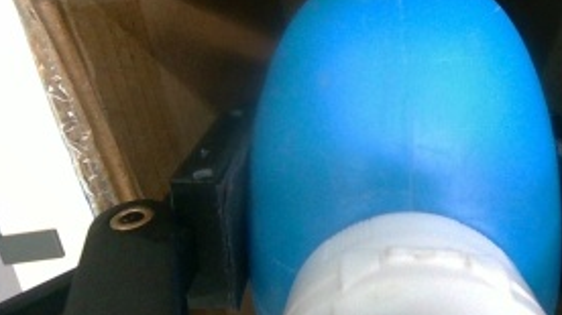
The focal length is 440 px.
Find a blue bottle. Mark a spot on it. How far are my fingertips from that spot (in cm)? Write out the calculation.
Where the fingertips would meet: at (382, 134), depth ≈ 11.4 cm
Blue bottle: at (402, 124), depth ≈ 7.1 cm
Forward = object depth − fingertip depth = 7.1 − 11.4 = -4.3 cm
Right of the fingertips ≈ 0.0 cm
Down from the fingertips ≈ -0.4 cm
Distance = √(forward² + right² + down²) = √((-4.3)² + 0.0² + (-0.4)²) = 4.3 cm
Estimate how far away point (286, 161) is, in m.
0.075
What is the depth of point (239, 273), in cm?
7.7
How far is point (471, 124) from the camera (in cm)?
7.2
